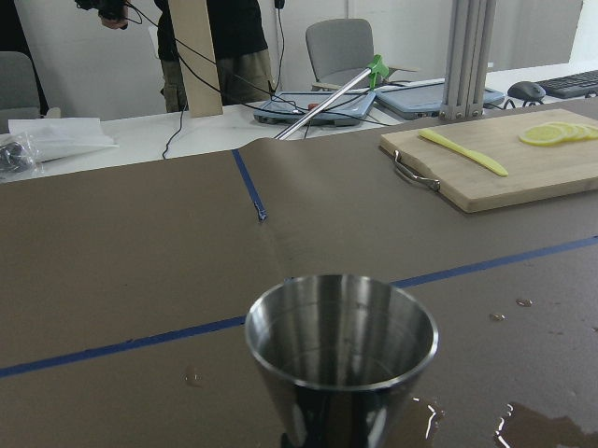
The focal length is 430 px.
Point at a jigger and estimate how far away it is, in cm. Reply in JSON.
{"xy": [351, 364], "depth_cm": 23.2}
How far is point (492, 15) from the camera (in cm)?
66.3
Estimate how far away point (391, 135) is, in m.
0.652
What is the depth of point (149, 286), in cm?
39.6
